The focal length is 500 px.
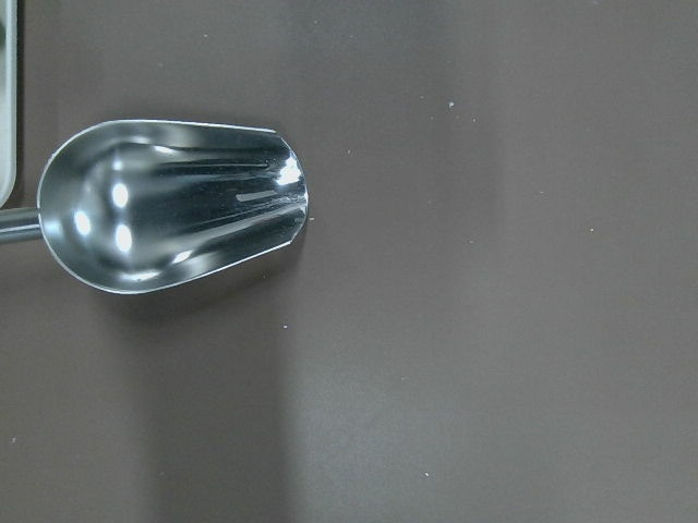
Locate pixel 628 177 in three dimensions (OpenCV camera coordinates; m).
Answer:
(0.179, -0.053, 0.324)

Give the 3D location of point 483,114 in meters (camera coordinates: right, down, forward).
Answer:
(0.085, -0.093, 0.322)

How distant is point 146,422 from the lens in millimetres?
332

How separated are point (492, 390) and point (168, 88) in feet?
0.94

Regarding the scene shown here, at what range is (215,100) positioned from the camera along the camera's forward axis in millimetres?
321

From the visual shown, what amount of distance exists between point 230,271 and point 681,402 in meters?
0.31

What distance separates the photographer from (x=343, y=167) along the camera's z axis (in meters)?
0.32

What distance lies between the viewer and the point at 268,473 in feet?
1.09

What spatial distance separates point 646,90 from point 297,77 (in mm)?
223

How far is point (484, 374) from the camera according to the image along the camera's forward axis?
33.0 cm

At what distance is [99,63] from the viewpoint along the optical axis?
1.048 feet

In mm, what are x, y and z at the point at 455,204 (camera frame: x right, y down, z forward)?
(68, -36, 325)

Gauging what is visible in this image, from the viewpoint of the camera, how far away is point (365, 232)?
326 millimetres

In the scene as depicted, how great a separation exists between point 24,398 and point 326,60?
0.970 feet

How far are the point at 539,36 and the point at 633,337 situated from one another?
0.667 ft

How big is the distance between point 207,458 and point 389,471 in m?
0.12

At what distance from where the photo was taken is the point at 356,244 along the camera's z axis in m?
0.33

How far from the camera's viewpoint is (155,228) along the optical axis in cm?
29.8
